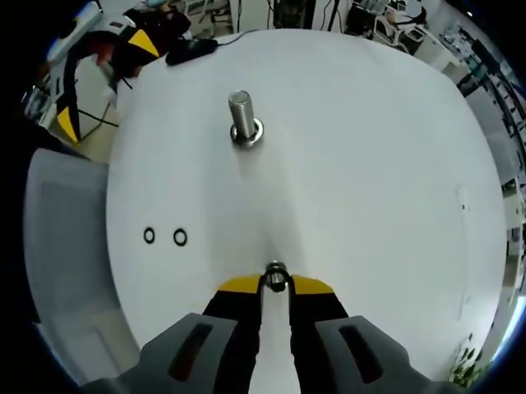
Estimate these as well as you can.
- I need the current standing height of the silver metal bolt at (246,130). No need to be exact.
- 0.07 m.
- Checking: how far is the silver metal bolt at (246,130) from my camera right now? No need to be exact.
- 0.16 m.
